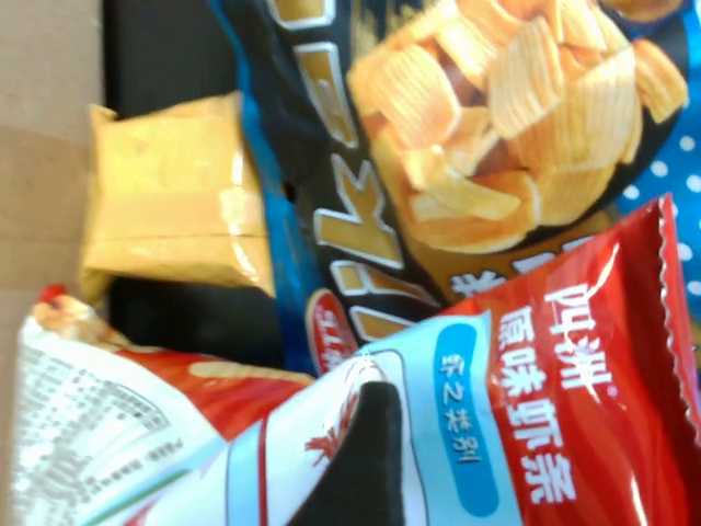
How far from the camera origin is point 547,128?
0.445ft

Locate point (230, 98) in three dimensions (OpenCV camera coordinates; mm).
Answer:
(-41, -62, 235)

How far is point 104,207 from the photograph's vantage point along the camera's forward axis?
0.848 feet

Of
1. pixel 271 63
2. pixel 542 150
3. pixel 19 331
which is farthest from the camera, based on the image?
pixel 19 331

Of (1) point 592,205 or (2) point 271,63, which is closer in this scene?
(1) point 592,205

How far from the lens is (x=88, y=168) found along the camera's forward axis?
11.12 inches

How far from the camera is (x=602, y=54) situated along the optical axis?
0.430 feet

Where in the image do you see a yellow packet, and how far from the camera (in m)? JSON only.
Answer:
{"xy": [176, 197], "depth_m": 0.247}

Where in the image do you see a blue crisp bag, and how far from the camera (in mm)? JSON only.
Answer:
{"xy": [460, 153], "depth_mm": 146}

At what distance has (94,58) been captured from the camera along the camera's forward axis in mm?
287

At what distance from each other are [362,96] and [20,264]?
0.528ft

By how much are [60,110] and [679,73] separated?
0.23 m

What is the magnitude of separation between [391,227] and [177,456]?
0.279ft

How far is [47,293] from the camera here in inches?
10.17

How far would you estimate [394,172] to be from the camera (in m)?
0.16

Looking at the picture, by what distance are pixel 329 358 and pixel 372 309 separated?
3.4cm

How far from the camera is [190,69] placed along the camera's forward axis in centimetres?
27.5

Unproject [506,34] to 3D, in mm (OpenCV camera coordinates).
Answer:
(37, -55, 154)

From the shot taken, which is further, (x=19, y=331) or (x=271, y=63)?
(x=19, y=331)
